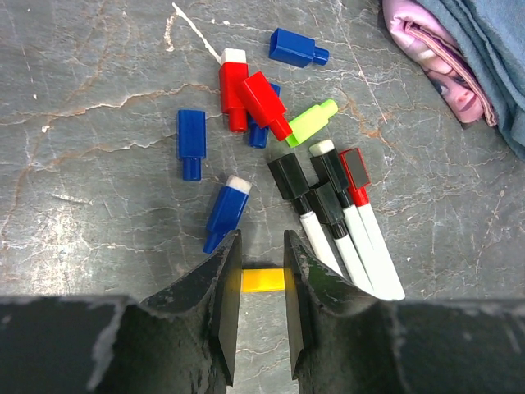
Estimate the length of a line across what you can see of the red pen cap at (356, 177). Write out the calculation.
Actual size ≈ 3.4 cm
Edge pixels: (349, 149), (364, 204)
Size in pixels = √((364 − 349)² + (204 − 149)²) = 57 px
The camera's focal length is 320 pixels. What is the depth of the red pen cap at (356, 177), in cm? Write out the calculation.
Distance from the camera = focal length × actual size ÷ size in pixels = 320 × 3.4 ÷ 57 = 19.1 cm
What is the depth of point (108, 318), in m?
0.034
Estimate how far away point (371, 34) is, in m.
0.206
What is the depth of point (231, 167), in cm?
16.9
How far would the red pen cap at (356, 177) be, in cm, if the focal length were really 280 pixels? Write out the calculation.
Distance from the camera = focal length × actual size ÷ size in pixels = 280 × 3.4 ÷ 57 = 16.7 cm
